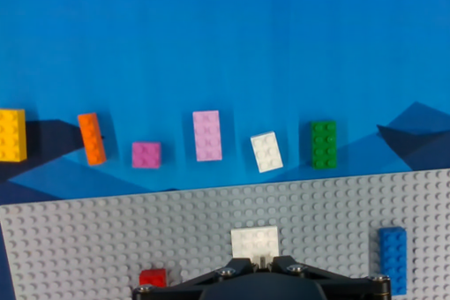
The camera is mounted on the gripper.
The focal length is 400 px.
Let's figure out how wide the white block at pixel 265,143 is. 0.6 inches
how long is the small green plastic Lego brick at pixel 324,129 1.2 inches
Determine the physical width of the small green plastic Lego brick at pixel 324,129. 0.6 inches
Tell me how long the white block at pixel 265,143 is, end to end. 0.9 inches
